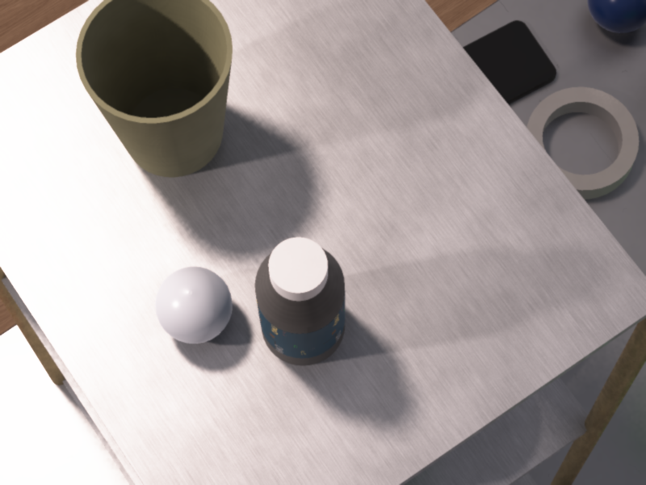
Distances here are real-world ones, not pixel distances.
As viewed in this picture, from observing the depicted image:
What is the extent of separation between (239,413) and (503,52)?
2.614 feet

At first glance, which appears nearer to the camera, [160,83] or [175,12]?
[175,12]

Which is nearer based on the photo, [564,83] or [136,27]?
[136,27]

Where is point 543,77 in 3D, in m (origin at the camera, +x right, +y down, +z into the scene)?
(0.215, -0.161, 1.626)

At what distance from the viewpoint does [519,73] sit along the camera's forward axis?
1628mm

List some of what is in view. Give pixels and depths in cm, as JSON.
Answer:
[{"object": "cup", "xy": [159, 78], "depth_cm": 97.9}, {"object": "ball", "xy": [193, 305], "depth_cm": 90.4}]

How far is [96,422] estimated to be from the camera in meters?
1.22

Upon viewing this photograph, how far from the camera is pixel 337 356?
3.071 ft

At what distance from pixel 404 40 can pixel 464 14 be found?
1641 millimetres

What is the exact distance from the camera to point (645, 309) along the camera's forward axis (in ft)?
3.09

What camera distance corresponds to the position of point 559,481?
4.508 feet

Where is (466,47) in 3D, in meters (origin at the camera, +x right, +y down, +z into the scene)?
(0.141, -0.192, 1.639)

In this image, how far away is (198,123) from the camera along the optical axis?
0.90 meters

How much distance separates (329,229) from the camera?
0.96m

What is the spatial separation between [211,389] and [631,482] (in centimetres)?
67.3

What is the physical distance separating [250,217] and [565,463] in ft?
1.53

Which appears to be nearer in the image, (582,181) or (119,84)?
(119,84)

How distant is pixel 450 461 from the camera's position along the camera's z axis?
3.953 feet
